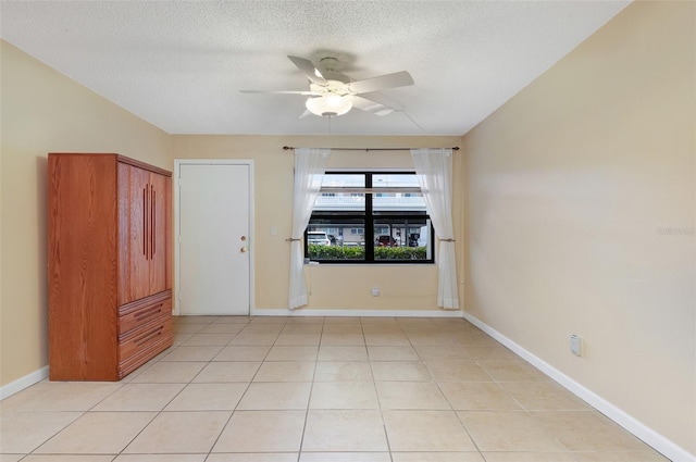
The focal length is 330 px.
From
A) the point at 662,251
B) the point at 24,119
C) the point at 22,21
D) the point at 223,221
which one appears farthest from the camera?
the point at 223,221

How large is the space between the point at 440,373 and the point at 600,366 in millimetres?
1061

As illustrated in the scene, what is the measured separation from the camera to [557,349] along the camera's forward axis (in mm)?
2484

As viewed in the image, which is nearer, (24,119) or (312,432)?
(312,432)

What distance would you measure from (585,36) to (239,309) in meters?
4.41

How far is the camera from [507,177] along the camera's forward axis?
10.6ft

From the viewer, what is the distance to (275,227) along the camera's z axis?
14.4ft

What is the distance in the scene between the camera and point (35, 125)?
2463 mm

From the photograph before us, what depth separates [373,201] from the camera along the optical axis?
4.51 m

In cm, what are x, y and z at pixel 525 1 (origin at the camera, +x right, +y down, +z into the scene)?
(100, -129, 184)

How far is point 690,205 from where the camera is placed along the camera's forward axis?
1.54 meters

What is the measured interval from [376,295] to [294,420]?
8.34ft

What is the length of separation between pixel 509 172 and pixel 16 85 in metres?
4.03

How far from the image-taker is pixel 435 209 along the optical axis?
4301 millimetres

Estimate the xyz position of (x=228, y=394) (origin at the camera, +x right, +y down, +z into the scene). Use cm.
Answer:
(-84, 115, 231)

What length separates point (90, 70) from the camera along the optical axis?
263 cm

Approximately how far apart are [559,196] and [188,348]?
139 inches

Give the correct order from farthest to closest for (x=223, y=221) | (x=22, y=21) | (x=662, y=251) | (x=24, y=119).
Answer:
(x=223, y=221) > (x=24, y=119) > (x=22, y=21) > (x=662, y=251)

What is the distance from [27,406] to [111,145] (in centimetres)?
234

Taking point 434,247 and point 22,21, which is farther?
point 434,247

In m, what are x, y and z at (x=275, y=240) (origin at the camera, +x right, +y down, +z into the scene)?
(-0.97, 0.13, 4.38)

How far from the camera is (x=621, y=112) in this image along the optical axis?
6.23ft

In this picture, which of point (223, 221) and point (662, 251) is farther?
point (223, 221)
